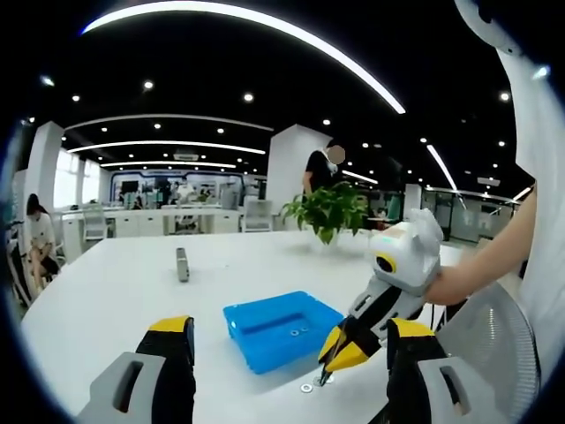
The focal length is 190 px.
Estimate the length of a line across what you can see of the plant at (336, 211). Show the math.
Real size ≈ 33.1 cm
Edges: (297, 224), (365, 202)
Size in pixels = √((365 - 297)² + (224 - 202)²) = 71 px
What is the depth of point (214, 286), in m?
0.45
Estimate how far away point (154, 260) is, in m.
0.54
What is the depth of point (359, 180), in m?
4.91
